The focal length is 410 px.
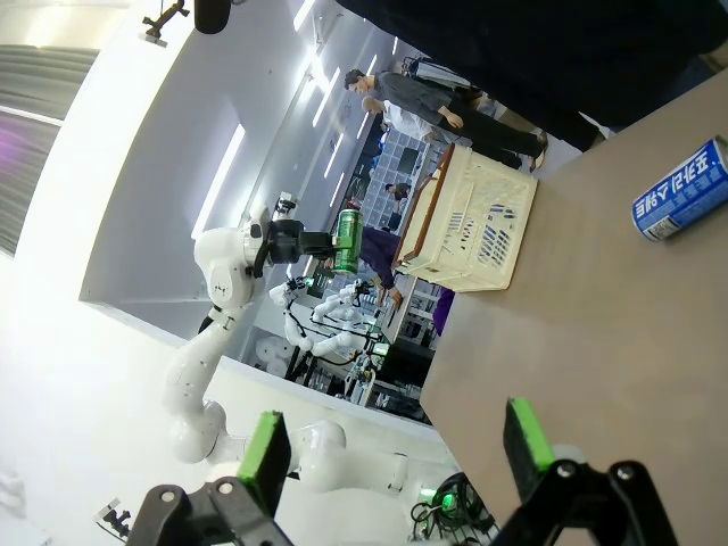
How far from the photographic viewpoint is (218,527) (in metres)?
0.092

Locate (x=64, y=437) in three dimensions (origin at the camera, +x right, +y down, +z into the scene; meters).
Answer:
(-1.180, 0.616, 1.319)

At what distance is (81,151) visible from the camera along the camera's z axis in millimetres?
1627

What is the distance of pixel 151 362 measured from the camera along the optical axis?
1.358m

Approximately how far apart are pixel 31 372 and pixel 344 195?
4206mm

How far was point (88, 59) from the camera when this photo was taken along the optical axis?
2.026 meters

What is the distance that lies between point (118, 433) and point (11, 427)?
0.662 meters

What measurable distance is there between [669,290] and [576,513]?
14.60 inches

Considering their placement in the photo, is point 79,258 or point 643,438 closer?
point 643,438

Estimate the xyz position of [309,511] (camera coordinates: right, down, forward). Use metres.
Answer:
(-0.140, 0.726, 1.202)

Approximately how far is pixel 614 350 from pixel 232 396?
1.128 metres

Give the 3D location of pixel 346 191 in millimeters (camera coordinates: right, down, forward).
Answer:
(-88, -1185, 5092)

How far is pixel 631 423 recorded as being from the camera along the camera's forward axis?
0.330m

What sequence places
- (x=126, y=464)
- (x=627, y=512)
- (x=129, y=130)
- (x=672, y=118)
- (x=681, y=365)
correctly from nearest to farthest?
(x=627, y=512)
(x=681, y=365)
(x=672, y=118)
(x=126, y=464)
(x=129, y=130)

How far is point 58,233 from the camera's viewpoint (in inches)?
61.24

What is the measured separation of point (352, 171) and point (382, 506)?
4488 millimetres

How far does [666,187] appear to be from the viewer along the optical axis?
1.003 ft

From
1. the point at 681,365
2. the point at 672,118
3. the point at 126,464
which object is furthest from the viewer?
the point at 126,464

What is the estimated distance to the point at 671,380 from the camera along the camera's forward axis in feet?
0.960

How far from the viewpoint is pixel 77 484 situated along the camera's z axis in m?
1.293

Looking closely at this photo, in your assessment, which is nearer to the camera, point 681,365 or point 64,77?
point 681,365

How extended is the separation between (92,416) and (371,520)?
1104 millimetres

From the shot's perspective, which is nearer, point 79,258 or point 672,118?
point 672,118
